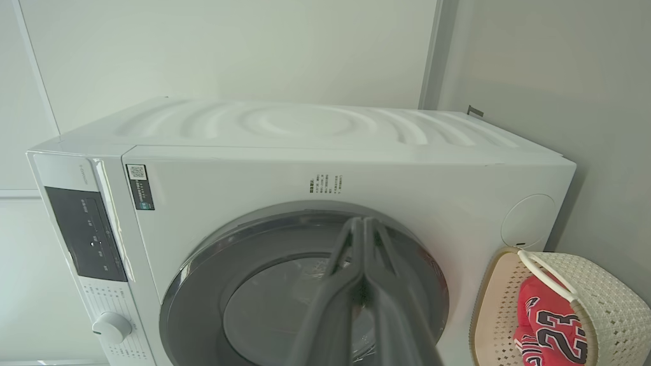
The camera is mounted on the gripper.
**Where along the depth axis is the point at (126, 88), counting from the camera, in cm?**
I'd estimate 87.9 cm.

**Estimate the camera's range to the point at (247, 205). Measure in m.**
0.434 m.

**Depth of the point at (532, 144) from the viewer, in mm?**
Maybe 502 mm.

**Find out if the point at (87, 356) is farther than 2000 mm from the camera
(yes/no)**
No

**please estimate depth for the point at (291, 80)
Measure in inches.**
About 35.9 in from the camera.

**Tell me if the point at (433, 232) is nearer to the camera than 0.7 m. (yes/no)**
Yes

